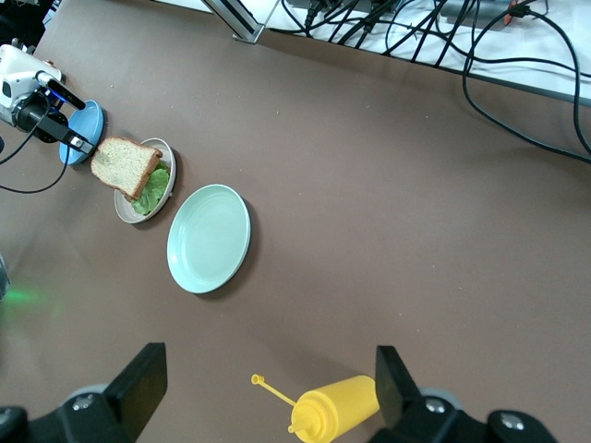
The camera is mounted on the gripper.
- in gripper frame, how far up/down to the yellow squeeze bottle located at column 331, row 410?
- down 0.136 m
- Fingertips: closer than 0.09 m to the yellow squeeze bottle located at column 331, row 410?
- no
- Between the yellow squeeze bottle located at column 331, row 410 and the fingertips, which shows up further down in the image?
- the yellow squeeze bottle located at column 331, row 410
